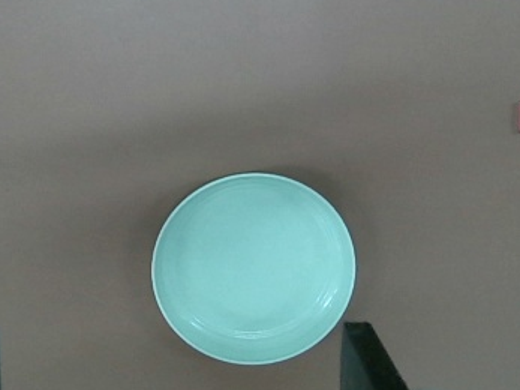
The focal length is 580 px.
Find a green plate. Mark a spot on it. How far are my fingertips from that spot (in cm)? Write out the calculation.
Where the fingertips would meet: pixel (171, 335), depth ≈ 16.4 cm
Green plate: pixel (252, 267), depth ≈ 58.1 cm
Ahead = object depth - fingertip depth = 58.1 - 16.4 = 41.7 cm
Right of the fingertips ≈ 5.4 cm
Down from the fingertips ≈ 8.9 cm
Distance = √(ahead² + right² + down²) = √(41.7² + 5.4² + 8.9²) = 43.0 cm
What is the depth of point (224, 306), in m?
0.585
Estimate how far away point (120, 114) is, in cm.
56.2
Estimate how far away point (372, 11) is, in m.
0.548
